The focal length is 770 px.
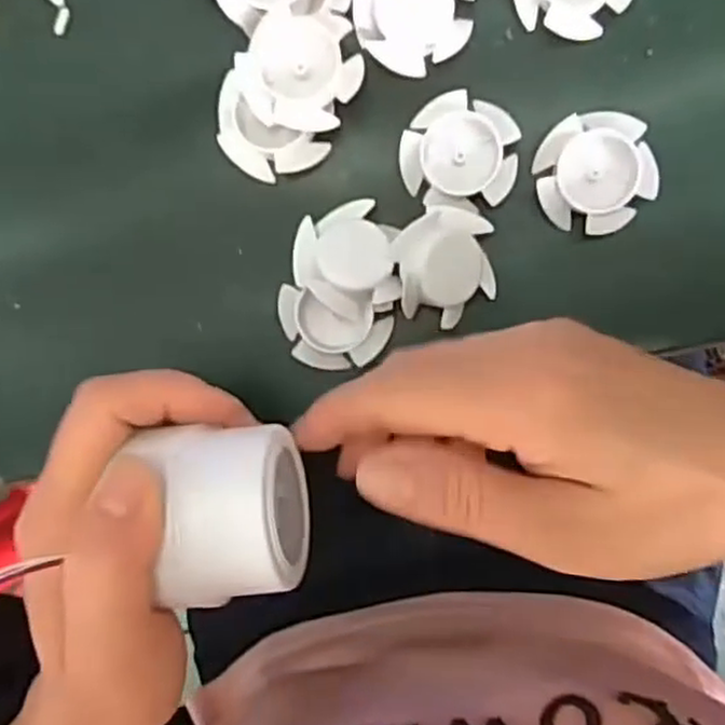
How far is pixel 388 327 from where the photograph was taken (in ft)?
0.94

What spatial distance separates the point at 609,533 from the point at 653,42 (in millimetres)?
176

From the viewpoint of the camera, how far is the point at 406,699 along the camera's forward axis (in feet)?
1.03

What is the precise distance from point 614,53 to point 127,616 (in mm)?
241

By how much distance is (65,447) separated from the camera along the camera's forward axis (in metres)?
0.21

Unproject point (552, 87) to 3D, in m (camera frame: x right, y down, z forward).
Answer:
(0.067, -0.097, 0.272)

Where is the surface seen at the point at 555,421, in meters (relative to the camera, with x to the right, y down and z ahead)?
(0.049, 0.015, 0.196)

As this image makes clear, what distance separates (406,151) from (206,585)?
0.16 metres

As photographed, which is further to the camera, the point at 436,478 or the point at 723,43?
the point at 723,43

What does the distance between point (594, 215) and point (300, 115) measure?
10.7cm

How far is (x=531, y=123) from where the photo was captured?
0.27 m

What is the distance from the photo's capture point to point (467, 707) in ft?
0.98

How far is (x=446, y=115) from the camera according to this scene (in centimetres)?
27.0

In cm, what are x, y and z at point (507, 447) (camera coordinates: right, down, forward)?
(3.8, 2.2, 20.4)

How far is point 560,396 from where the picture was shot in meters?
0.20

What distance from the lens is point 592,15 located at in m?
0.27

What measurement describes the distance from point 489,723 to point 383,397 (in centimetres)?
14.5

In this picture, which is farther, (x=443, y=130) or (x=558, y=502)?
(x=443, y=130)

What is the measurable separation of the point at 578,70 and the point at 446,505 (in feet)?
0.54

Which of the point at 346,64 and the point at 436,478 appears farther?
the point at 346,64

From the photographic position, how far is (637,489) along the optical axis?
19.2 centimetres
